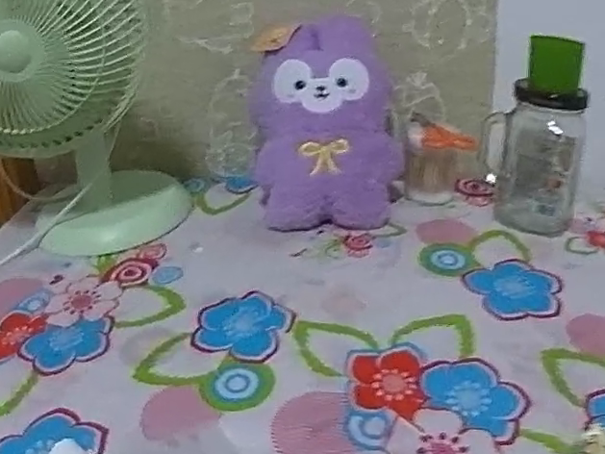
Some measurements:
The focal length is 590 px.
**Question:** Turned a quarter turn counterclockwise, would the green lid sit above the green desk fan in the picture?
**Answer:** yes

**Question:** Say someone nudges the green lid straight toward the middle of the picture. Would it slide left or right?
**Answer:** left

**Question:** Would shifting the green desk fan a little to the right in the picture bring it closer to the purple plush toy there?
**Answer:** yes

